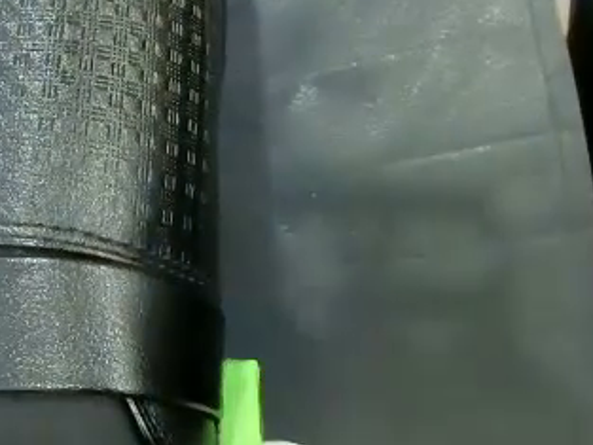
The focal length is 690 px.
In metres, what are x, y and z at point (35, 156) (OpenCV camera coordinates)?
(-0.040, -0.010, 0.101)

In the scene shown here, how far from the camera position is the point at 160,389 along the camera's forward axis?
0.103 m

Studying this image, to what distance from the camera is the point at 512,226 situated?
223mm

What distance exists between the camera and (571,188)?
0.713 feet

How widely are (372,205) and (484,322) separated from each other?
0.056 meters

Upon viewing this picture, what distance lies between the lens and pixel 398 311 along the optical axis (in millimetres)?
233

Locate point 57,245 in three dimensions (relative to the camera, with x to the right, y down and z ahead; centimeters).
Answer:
(-3.6, 0.3, 9.9)

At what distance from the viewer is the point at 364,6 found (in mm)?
220

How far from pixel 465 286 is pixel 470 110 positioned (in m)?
0.058

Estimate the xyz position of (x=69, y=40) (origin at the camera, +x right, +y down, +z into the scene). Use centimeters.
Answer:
(-3.7, -3.0, 10.5)

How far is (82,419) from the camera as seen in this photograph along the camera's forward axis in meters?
0.094

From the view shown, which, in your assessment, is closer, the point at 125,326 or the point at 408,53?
the point at 125,326

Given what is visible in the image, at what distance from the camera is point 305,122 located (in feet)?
0.754

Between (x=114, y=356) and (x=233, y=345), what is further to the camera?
(x=233, y=345)

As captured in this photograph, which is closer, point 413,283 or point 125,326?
point 125,326

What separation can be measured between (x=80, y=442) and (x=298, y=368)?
154 millimetres

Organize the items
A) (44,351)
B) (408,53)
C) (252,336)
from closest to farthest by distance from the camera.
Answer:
(44,351) < (408,53) < (252,336)

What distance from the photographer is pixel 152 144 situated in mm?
112

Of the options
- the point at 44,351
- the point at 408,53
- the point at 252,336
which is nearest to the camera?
the point at 44,351

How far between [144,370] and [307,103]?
144 millimetres

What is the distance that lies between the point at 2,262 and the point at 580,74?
21.6 cm

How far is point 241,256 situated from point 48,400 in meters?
0.150

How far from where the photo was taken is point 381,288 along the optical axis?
0.766 feet
